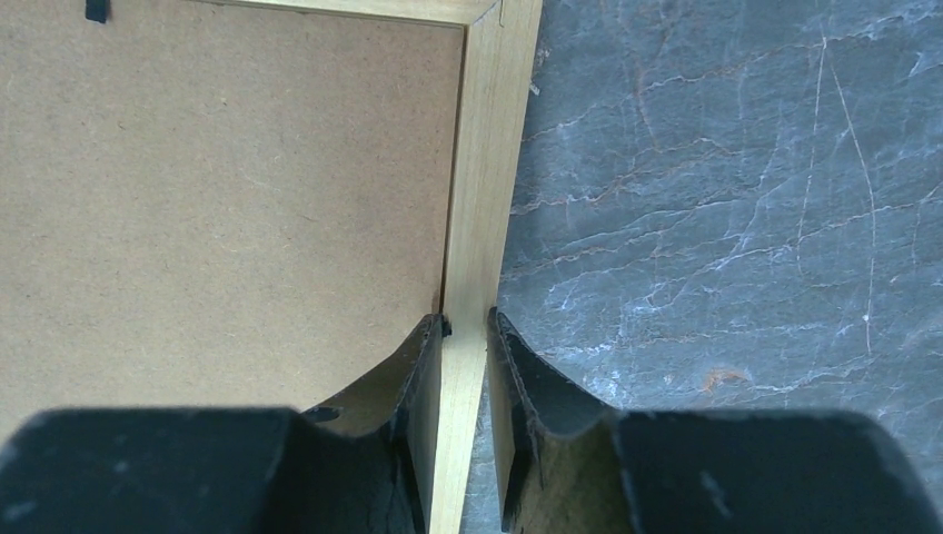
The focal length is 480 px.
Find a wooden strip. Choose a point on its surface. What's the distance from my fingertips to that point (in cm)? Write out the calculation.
Where the fingertips would meet: pixel (463, 323), depth ~ 15.0 cm
Wooden strip: pixel (502, 33), depth ~ 11.4 cm
Ahead = object depth - fingertip depth = 11.4 - 15.0 = -3.6 cm
Right of the fingertips ~ 0.9 cm
Down from the fingertips ~ -7.3 cm
Straight-line distance = sqrt(ahead**2 + right**2 + down**2) = sqrt((-3.6)**2 + 0.9**2 + (-7.3)**2) = 8.2 cm
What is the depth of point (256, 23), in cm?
11.1
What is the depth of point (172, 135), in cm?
12.3
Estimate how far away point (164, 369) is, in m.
0.161
